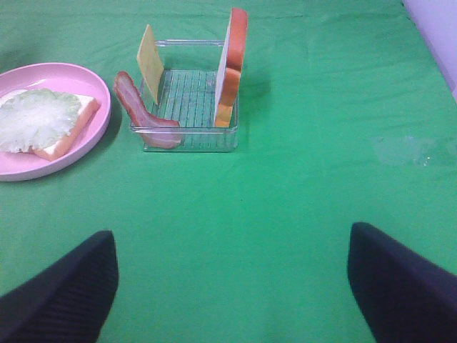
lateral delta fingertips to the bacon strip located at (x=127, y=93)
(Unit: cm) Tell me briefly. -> Roughly 11.3 centimetres to the left.
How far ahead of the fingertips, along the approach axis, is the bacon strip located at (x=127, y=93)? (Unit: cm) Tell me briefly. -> 32.7 centimetres more.
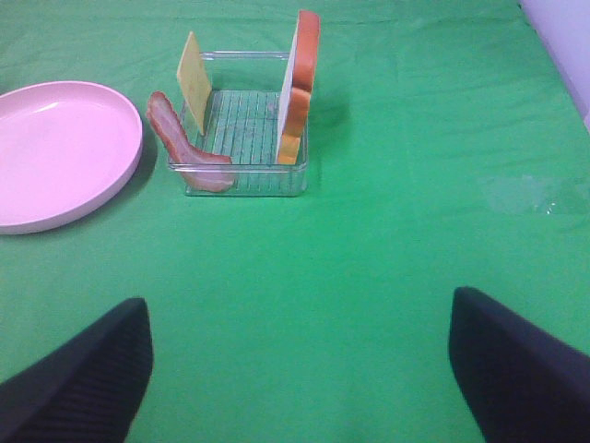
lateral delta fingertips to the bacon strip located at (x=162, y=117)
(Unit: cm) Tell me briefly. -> Roughly 11.4 centimetres to the left.
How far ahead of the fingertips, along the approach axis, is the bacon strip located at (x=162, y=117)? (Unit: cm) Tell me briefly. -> 32.5 centimetres more.
